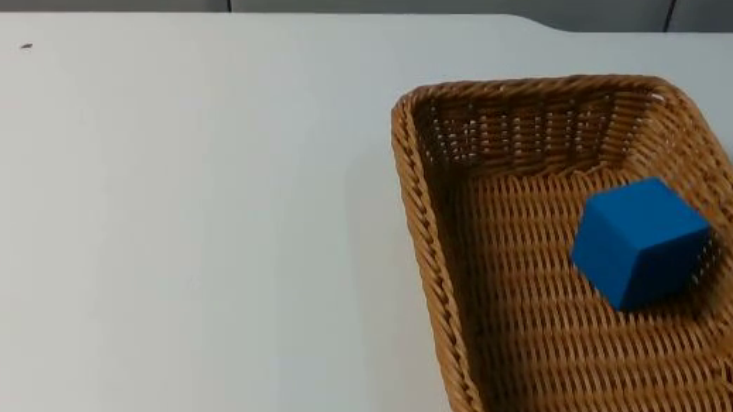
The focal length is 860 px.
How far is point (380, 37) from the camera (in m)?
0.74
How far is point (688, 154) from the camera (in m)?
0.55
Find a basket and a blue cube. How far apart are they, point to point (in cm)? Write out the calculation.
Basket: at (578, 392), depth ≈ 48.2 cm
Blue cube: at (641, 240), depth ≈ 48.5 cm
Difference across the image ≈ 9.2 cm
Depth difference = 48.5 − 48.2 = 0.3 cm
Total distance = √(difference across the image² + depth difference²) = √(9.2² + 0.3²) = 9.2 cm
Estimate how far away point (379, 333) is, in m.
0.52
